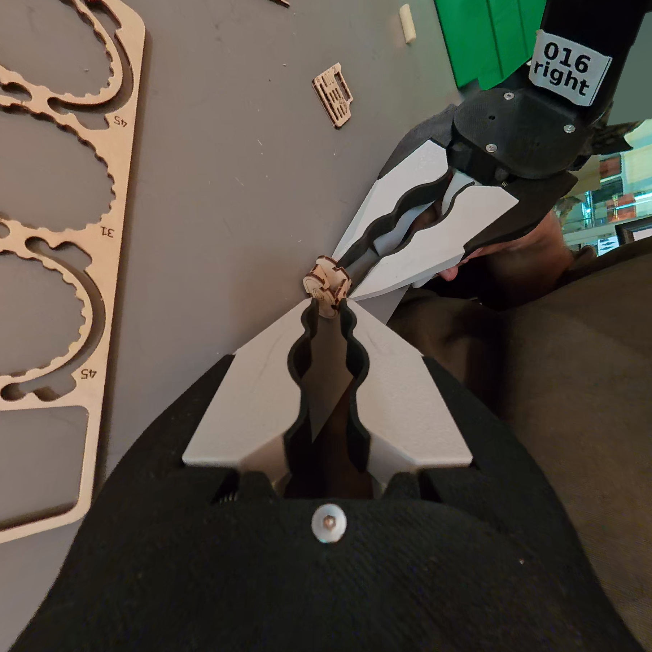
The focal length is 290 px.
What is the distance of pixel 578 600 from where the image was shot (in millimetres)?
44

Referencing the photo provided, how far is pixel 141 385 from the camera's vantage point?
0.100m

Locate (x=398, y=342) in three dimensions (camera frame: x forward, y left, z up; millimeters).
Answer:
(99, -25, -6)

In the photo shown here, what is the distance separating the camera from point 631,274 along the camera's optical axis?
219mm

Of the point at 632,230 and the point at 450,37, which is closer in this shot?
the point at 450,37

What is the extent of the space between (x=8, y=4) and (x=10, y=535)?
14.3 centimetres

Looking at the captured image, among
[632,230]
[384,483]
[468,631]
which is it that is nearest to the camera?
[468,631]

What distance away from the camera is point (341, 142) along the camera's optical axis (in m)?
0.190

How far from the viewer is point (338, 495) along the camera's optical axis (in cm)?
16.0

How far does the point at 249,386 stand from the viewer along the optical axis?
0.271 feet

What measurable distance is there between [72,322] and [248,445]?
0.067 metres

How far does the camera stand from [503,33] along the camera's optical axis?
0.320m

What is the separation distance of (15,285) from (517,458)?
13.4cm

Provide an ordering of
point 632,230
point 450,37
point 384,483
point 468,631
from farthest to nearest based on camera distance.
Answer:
point 632,230 > point 450,37 > point 384,483 > point 468,631

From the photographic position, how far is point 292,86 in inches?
6.36

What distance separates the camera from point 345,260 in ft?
0.537

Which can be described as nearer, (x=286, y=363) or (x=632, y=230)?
(x=286, y=363)

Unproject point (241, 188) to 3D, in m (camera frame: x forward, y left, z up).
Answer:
(0.134, 0.039, 0.063)

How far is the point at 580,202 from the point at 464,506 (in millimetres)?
5331

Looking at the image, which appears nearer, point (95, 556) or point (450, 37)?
point (95, 556)

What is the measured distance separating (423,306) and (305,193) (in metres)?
0.143

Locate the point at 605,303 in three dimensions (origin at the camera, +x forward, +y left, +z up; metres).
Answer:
(0.209, -0.207, 0.017)

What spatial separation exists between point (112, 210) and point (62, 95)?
3.3cm
